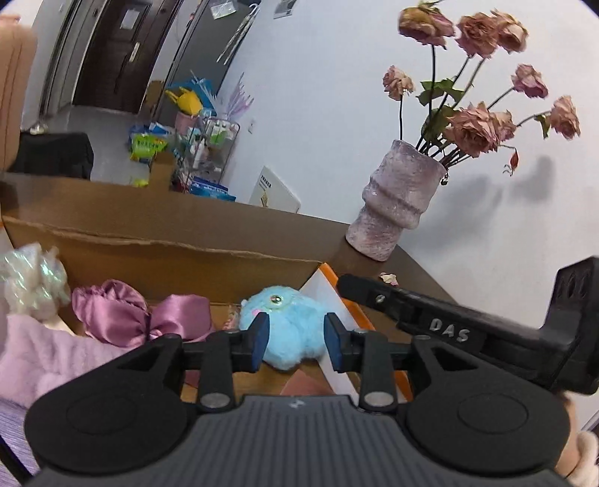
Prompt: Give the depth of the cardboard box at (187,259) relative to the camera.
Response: 224 millimeters

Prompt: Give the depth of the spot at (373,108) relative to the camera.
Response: 892 millimeters

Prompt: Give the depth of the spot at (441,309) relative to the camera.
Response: 123 millimeters

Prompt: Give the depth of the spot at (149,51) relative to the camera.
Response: 2915 millimeters

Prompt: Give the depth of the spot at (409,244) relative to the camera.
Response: 746 millimeters

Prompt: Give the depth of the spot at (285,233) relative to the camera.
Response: 493 millimeters

